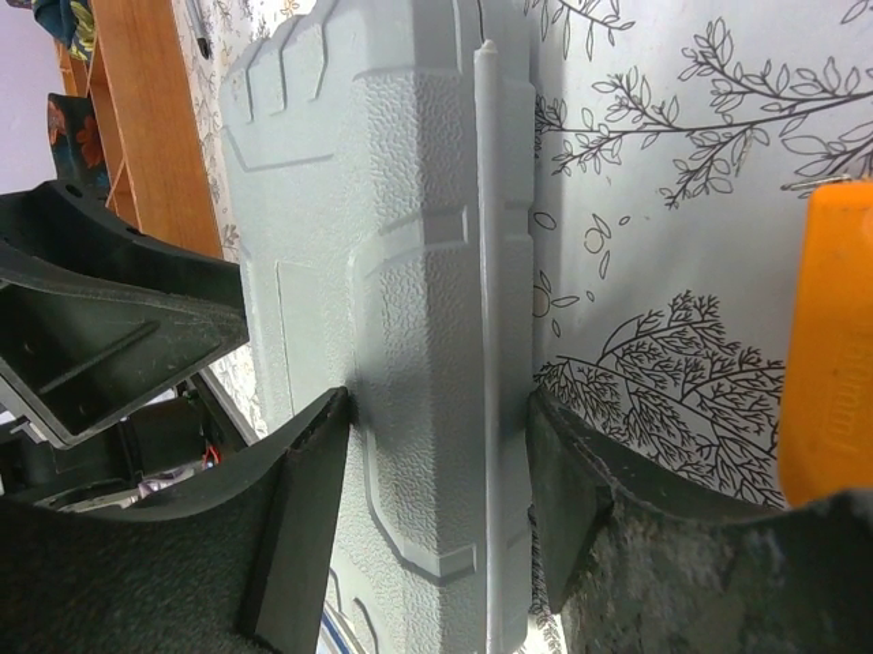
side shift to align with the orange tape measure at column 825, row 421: right by 6.1 cm
